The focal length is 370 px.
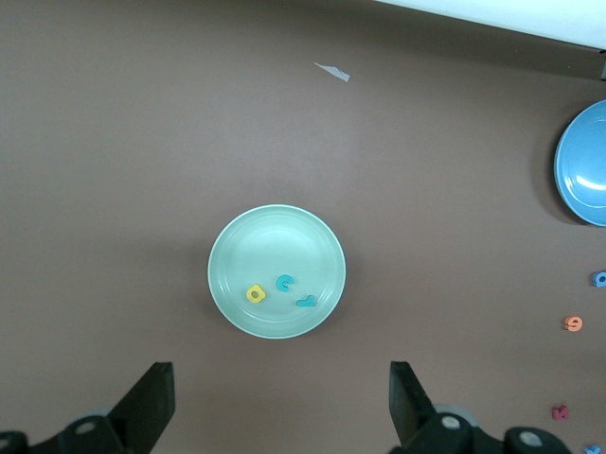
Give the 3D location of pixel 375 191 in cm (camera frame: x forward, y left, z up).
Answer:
(55.4, -10.5, 6.0)

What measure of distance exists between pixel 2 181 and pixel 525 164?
77.0cm

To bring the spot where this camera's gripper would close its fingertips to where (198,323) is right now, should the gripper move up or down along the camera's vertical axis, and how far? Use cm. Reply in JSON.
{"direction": "down", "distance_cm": 7.6}

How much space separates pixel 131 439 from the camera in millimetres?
113

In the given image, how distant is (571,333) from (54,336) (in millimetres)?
817

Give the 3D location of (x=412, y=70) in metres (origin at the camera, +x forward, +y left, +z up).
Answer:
(0.539, -0.157, 0.237)

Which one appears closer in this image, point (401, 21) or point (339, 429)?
point (401, 21)

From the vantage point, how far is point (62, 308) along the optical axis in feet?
1.747

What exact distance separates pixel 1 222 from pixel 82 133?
0.560 feet

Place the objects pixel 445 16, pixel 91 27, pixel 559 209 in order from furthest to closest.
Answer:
pixel 559 209 → pixel 445 16 → pixel 91 27

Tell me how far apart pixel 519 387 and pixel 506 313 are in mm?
133

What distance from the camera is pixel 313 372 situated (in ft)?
1.891

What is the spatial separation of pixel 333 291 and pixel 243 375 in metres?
0.193

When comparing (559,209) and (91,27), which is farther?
(559,209)

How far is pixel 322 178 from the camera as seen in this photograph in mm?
545

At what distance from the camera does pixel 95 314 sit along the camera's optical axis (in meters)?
0.538

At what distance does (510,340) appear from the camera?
59.9 centimetres

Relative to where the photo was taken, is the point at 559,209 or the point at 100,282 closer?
the point at 100,282

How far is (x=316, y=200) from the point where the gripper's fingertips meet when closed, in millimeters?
400

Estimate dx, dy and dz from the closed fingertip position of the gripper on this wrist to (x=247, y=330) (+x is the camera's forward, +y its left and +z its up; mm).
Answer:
(369, 74, -82)

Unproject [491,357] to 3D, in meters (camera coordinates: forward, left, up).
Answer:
(0.600, -0.306, -0.209)

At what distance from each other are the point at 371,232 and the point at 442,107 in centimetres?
21.6

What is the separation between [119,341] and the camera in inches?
21.46

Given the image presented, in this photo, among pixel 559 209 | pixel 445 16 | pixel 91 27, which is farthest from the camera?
pixel 559 209

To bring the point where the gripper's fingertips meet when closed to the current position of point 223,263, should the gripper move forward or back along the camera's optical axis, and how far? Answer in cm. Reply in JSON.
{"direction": "forward", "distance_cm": 37.0}

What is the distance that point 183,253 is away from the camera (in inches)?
21.24

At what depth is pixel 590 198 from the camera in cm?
57.5
